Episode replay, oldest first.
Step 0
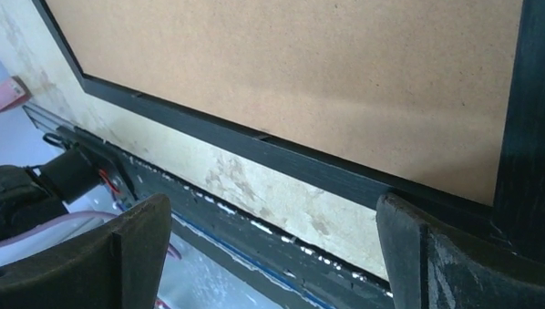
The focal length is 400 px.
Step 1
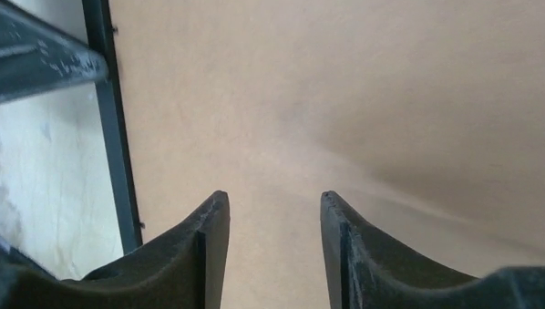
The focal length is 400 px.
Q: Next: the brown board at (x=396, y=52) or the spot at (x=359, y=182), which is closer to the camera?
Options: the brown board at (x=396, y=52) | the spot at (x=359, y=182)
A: the brown board at (x=396, y=52)
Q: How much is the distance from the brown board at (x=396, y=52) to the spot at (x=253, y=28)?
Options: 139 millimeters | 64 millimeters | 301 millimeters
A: 64 millimeters
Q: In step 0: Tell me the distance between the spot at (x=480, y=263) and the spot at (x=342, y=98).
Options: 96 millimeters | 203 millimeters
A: 96 millimeters
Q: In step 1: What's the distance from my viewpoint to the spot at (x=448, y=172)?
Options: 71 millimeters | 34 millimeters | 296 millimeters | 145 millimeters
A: 145 millimeters
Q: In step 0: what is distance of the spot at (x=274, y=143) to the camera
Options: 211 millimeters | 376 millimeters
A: 211 millimeters
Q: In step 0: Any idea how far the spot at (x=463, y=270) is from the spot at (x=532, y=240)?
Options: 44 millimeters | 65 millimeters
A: 65 millimeters
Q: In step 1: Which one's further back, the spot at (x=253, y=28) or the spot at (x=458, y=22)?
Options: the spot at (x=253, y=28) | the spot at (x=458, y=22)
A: the spot at (x=253, y=28)
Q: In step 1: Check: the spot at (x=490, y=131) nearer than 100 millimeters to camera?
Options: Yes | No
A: No
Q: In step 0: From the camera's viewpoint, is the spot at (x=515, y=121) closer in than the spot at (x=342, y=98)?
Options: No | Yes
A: Yes
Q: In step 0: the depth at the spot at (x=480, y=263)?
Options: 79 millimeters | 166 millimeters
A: 79 millimeters
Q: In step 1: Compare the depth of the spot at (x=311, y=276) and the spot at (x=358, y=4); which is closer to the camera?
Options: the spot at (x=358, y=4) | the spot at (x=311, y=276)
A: the spot at (x=358, y=4)
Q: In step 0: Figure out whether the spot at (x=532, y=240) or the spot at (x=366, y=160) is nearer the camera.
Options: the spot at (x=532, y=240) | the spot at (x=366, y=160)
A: the spot at (x=532, y=240)
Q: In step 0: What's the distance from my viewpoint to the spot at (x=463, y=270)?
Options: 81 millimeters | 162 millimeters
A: 81 millimeters
